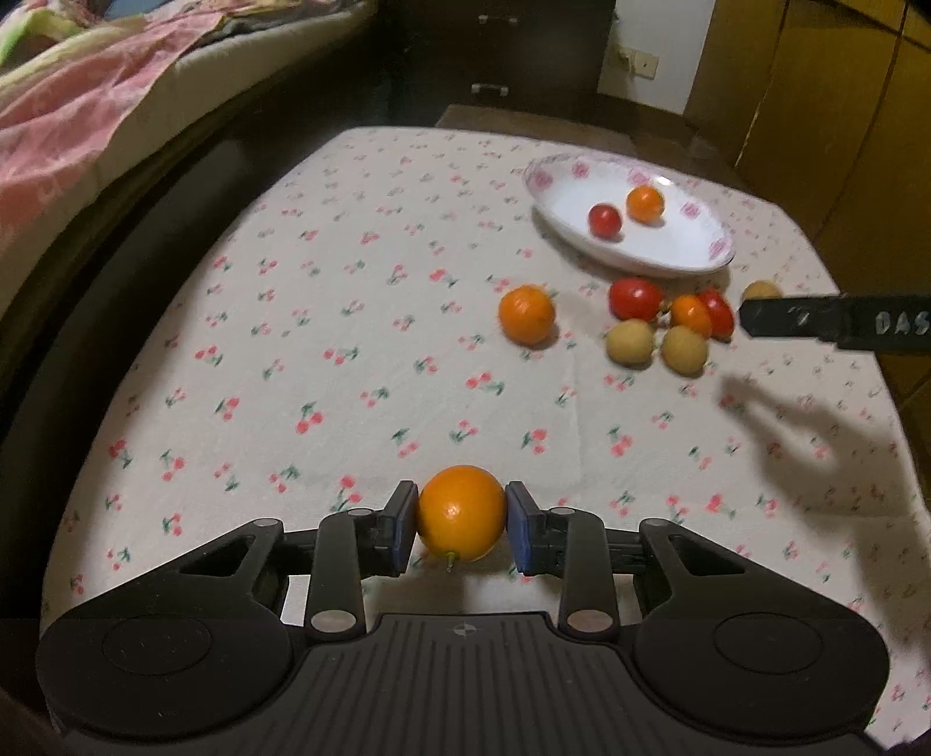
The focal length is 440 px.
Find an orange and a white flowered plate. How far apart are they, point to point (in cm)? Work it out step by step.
Orange: at (525, 310), depth: about 24.1 cm
White flowered plate: at (690, 242), depth: about 33.7 cm
Offset across the image: about 19.0 cm
Depth offset = 33.7 - 24.1 = 9.6 cm
Distance = sqrt(offset across the image^2 + depth offset^2) = sqrt(19.0^2 + 9.6^2) = 21.3 cm
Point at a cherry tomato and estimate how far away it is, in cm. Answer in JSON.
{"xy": [632, 298], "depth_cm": 26.1}
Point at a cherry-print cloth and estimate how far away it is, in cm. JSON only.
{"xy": [331, 358], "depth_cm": 23.7}
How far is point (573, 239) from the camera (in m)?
0.294
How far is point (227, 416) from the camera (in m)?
0.207
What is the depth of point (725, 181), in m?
1.054
